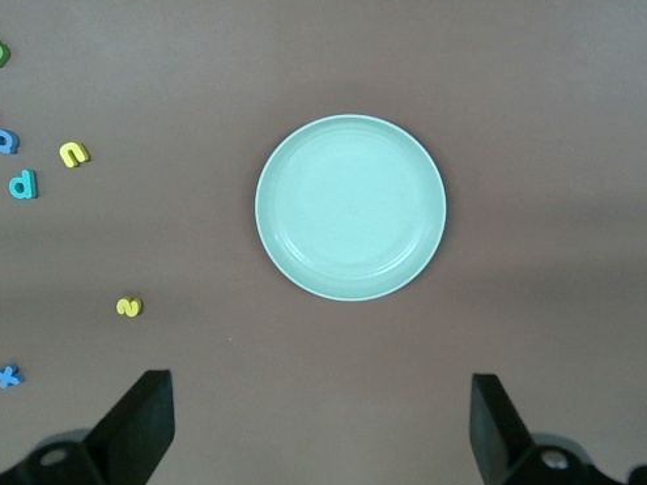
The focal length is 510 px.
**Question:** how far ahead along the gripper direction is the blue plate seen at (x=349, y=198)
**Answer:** 38.4 centimetres

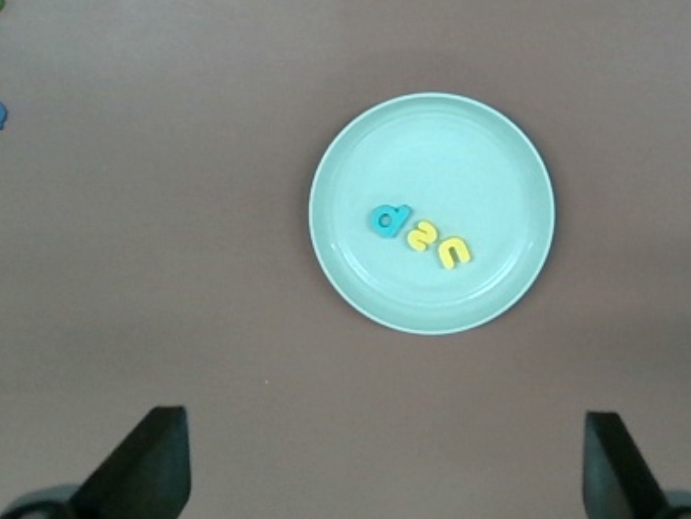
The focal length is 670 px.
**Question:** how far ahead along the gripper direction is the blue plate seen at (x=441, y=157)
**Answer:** 39.8 centimetres

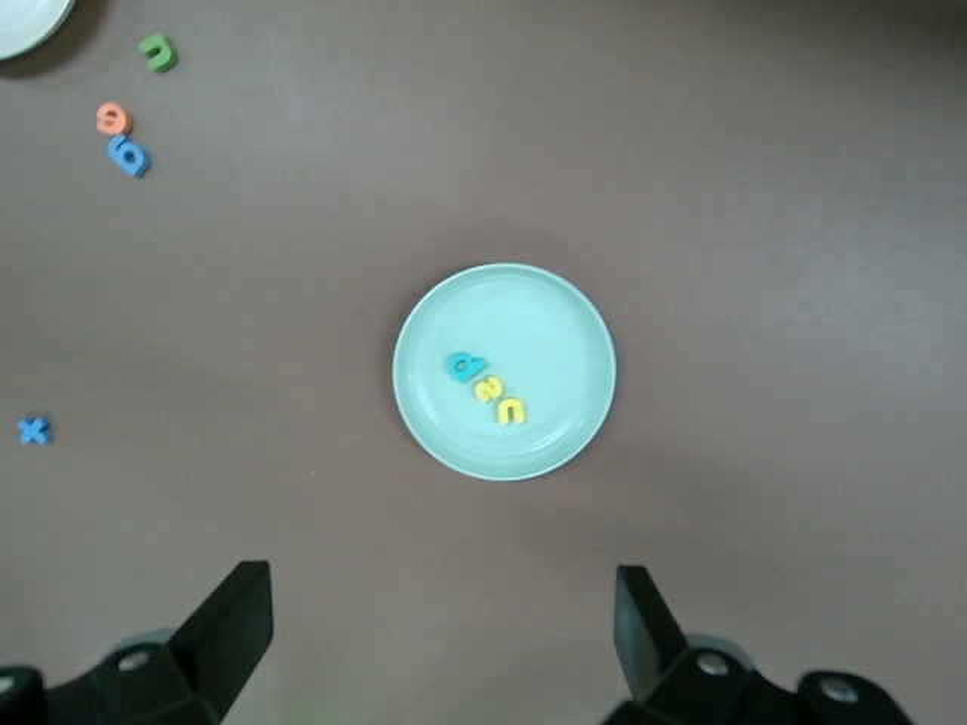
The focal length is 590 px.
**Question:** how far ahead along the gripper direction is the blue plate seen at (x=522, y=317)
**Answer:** 37.7 centimetres

